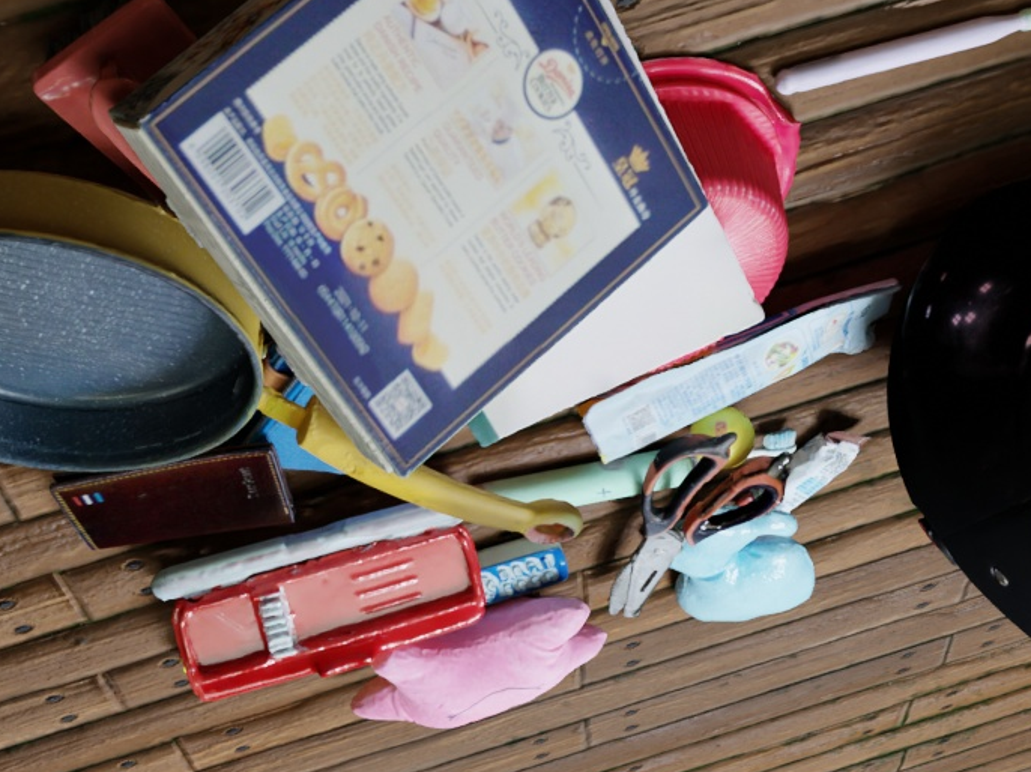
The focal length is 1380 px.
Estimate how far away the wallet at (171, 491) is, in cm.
77.2
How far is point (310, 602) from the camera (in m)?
0.829
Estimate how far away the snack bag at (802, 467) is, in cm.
94.7
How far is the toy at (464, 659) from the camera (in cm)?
99.1
